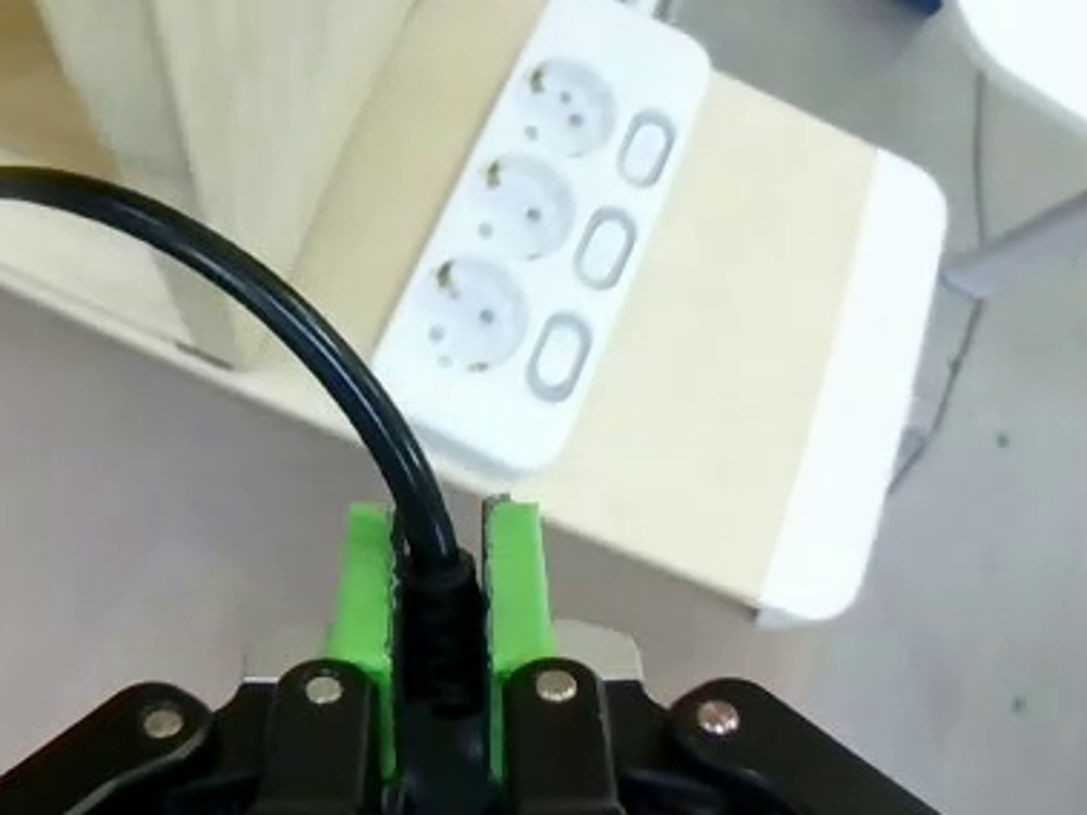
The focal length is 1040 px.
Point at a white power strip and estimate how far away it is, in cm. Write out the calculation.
Position in the image: (517, 291)
Opposite edges: (452, 193), (636, 275)
Span in the image = sqrt((636 - 452)^2 + (275 - 193)^2) = 201 px
True span: about 6.9 cm
Distance from the camera = focal length * true span / span in the image = 1040 * 6.9 / 201 = 35.7 cm
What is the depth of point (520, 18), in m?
0.413
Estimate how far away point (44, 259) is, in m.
0.348
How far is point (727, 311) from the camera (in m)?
0.392
